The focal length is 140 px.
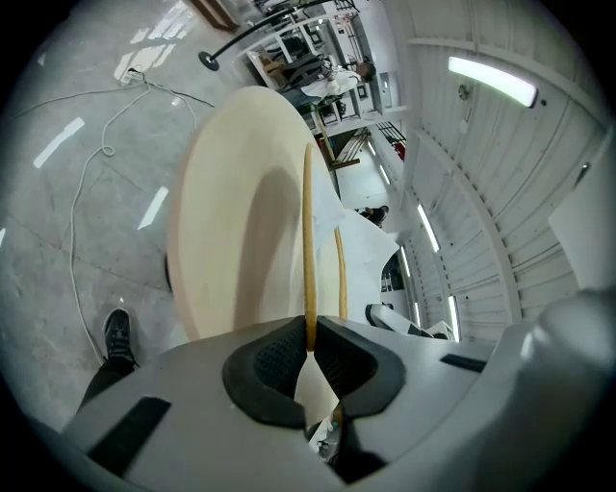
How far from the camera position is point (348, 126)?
2.661m

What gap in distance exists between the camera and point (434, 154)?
209.5 centimetres

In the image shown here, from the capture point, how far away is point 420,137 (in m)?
2.350

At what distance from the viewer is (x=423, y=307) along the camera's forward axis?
4.146 meters

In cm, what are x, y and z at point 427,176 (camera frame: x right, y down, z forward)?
(299.6, -178.8, 291.4)

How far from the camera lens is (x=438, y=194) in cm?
268.0

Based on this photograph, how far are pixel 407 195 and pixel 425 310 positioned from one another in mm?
4025

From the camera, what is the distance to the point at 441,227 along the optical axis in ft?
9.345

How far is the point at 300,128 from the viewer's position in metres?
0.380

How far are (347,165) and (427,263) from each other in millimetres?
4957

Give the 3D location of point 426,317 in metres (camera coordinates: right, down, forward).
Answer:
(4.038, 2.488, 3.959)

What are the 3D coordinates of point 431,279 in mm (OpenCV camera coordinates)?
(3744, 1024, 3685)

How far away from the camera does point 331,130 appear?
9.170 ft

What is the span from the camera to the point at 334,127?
106.79 inches
